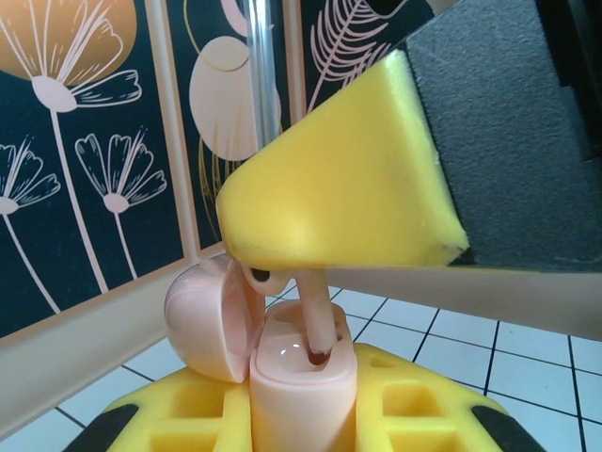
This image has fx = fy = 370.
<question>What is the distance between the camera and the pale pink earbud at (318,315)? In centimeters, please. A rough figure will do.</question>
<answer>about 7 cm</answer>
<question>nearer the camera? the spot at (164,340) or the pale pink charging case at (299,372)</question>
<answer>the pale pink charging case at (299,372)</answer>
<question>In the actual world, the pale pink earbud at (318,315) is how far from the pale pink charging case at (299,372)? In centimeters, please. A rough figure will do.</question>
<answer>about 1 cm</answer>
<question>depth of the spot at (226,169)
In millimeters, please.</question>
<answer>about 794 mm</answer>
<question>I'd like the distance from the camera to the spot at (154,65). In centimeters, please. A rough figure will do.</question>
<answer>about 62 cm</answer>
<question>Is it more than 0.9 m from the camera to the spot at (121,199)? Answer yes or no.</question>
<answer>no</answer>
